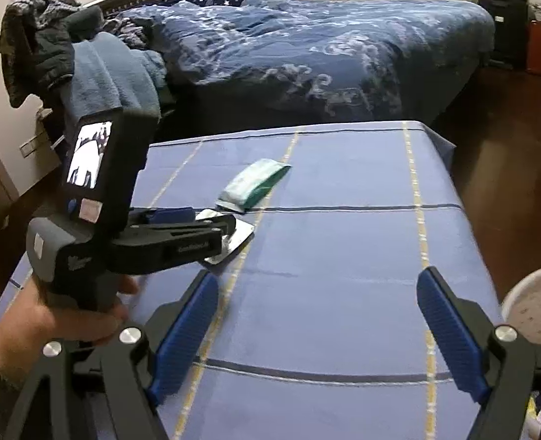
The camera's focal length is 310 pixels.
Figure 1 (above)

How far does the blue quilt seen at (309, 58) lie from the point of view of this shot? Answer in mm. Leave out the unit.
557
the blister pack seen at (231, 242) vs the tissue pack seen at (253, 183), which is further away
tissue pack
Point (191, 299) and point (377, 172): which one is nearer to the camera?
point (191, 299)
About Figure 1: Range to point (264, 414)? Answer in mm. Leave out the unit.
169
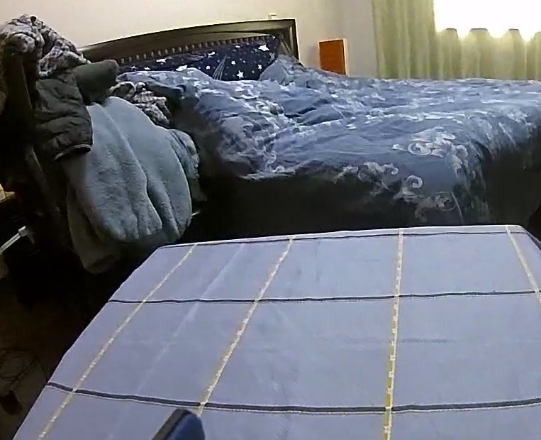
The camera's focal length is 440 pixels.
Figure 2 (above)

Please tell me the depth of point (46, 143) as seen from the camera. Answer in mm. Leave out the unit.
800
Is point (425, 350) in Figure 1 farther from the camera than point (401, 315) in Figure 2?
No.
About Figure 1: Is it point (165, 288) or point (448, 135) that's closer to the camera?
point (165, 288)
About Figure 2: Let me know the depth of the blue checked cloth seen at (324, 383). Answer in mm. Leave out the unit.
347
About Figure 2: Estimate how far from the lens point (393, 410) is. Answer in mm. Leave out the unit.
301
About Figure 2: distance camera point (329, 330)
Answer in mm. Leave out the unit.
418
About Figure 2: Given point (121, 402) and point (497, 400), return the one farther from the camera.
point (121, 402)
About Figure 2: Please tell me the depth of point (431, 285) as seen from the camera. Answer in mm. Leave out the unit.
459
